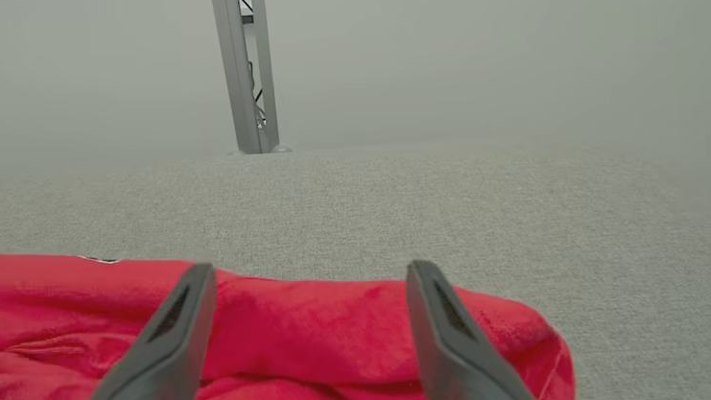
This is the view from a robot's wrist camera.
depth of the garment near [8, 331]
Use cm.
19.8 cm.
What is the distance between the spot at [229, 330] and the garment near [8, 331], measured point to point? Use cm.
10.8 cm.
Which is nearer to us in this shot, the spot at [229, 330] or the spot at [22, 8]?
The spot at [229, 330].
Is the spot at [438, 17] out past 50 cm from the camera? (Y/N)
Y.
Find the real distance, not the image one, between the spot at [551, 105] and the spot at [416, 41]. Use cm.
23.4 cm.
